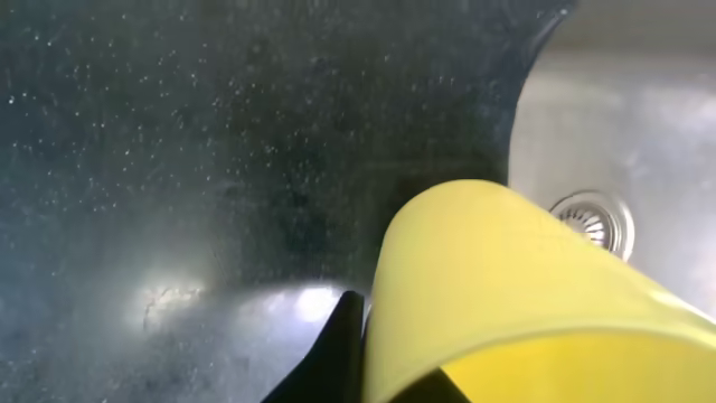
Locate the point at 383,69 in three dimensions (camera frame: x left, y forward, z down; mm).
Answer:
(-11, 125, -46)

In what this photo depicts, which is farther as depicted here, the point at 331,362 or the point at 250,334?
the point at 250,334

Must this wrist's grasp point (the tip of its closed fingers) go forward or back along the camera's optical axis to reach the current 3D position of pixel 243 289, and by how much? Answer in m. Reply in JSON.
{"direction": "forward", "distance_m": 0.031}

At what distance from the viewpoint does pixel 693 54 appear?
0.155 metres

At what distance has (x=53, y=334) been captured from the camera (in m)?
0.117

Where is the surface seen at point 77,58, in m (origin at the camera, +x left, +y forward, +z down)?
(0.080, 0.106, -0.042)

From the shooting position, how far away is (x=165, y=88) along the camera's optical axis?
11.2 cm

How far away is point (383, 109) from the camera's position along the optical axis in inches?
5.01

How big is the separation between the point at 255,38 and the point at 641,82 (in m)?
0.159

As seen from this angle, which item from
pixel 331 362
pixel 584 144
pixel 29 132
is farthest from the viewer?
pixel 584 144

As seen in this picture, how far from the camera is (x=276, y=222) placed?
4.95 inches

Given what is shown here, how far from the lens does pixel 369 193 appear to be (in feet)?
0.430

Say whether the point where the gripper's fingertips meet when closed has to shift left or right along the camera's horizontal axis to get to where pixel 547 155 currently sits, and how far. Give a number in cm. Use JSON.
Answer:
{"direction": "right", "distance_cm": 8.2}

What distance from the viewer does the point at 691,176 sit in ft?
0.544

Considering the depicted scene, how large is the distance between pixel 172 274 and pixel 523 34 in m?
0.152

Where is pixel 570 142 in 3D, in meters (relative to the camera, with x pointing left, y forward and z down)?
(-0.092, 0.151, -0.025)

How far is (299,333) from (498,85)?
11.8 cm

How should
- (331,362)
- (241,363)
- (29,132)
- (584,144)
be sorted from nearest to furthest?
(331,362) < (29,132) < (241,363) < (584,144)

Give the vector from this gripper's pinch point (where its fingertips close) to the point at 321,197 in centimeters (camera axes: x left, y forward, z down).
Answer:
(1.0, 3.1, -3.7)

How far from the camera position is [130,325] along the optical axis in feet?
0.397

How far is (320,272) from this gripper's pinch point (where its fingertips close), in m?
0.039

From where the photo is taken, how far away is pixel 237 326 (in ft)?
0.422

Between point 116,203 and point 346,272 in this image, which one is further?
point 346,272

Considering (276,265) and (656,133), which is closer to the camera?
(276,265)

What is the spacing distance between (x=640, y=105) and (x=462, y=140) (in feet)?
0.288

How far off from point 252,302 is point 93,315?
0.051 m

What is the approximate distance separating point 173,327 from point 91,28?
9.7 centimetres
